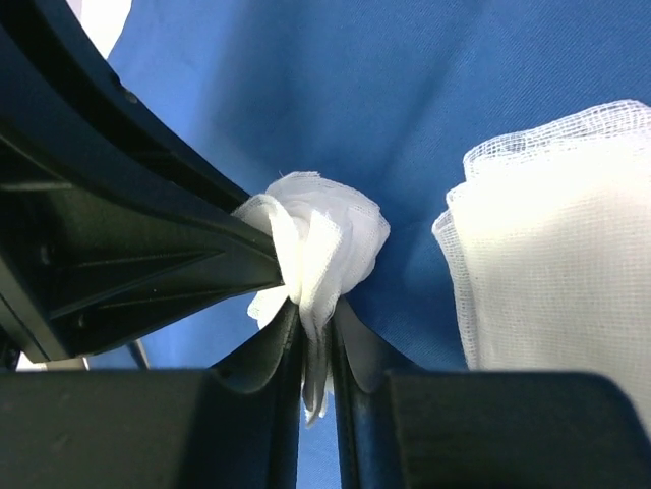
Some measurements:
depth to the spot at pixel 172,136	4.6 in
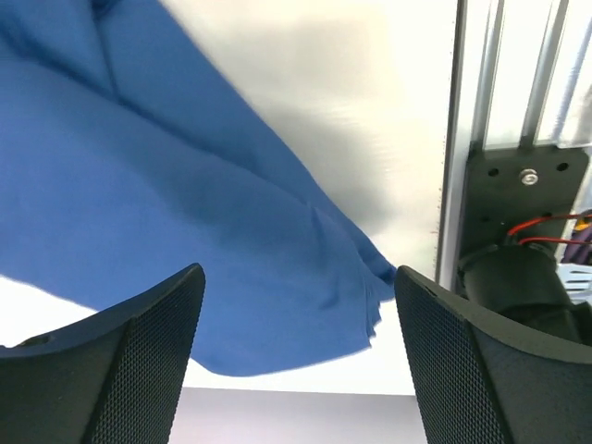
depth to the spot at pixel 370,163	10.0 in
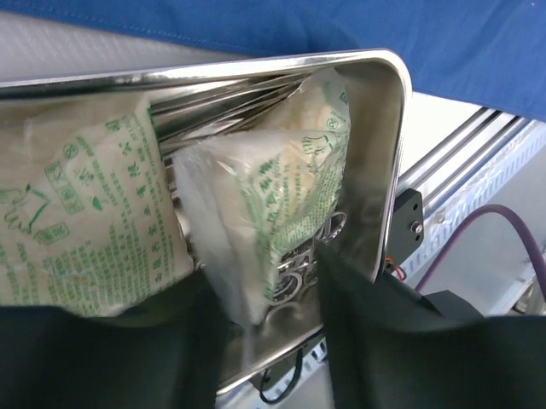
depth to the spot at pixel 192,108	5.8 in
